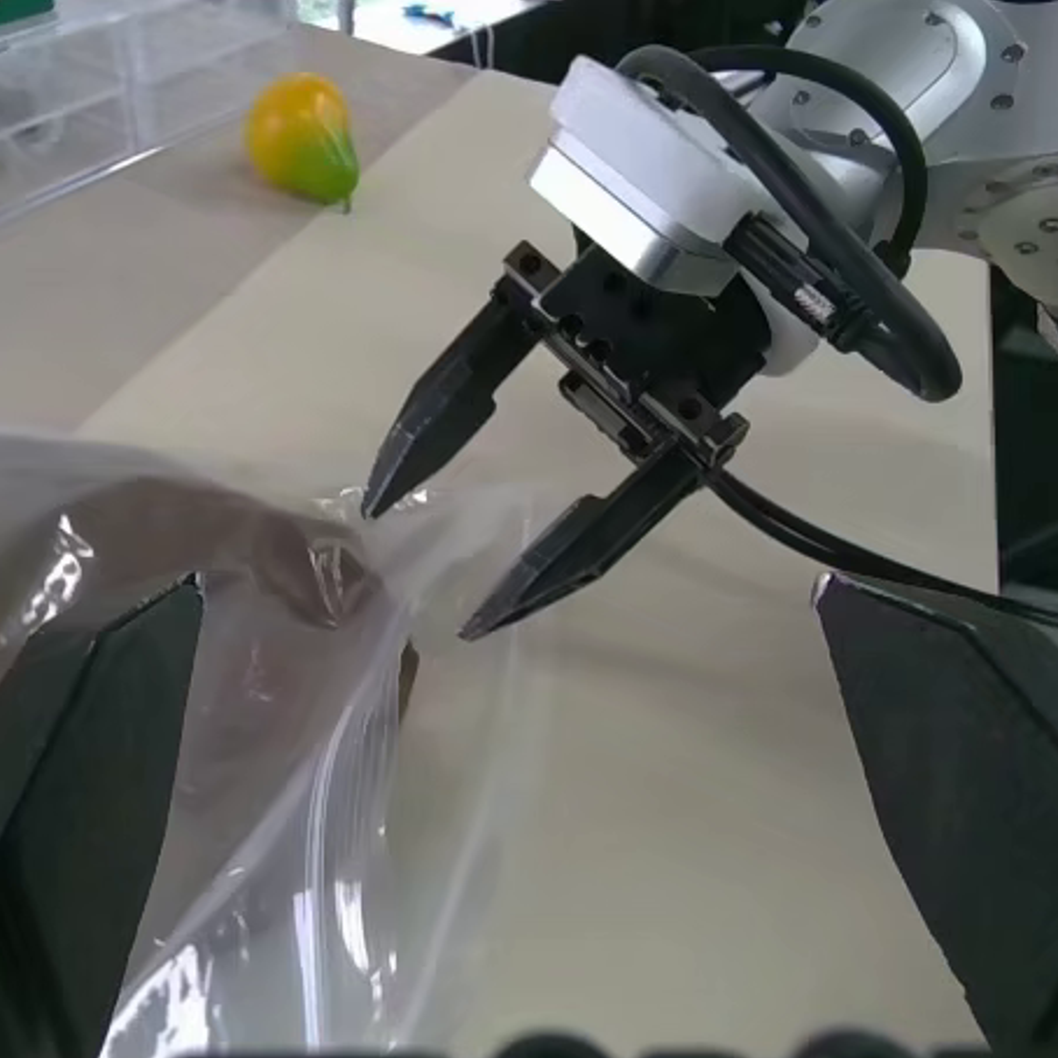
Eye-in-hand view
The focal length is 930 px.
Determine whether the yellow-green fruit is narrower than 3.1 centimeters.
nope
